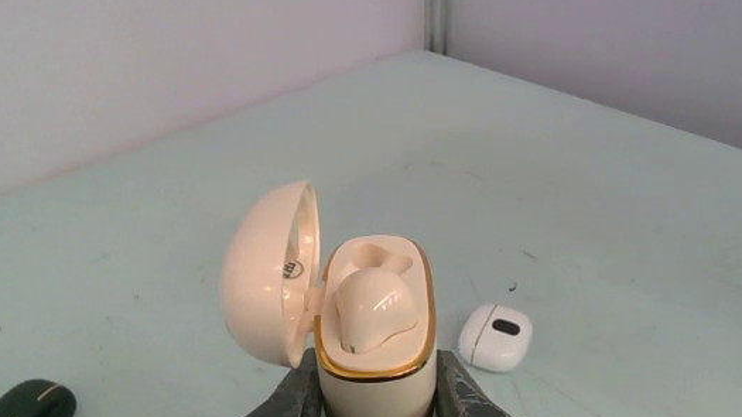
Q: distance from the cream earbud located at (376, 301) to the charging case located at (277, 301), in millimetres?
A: about 18mm
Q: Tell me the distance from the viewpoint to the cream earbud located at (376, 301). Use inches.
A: about 4.3in
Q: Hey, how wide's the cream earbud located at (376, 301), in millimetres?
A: about 14mm
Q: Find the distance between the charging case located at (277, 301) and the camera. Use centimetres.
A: about 9.9cm
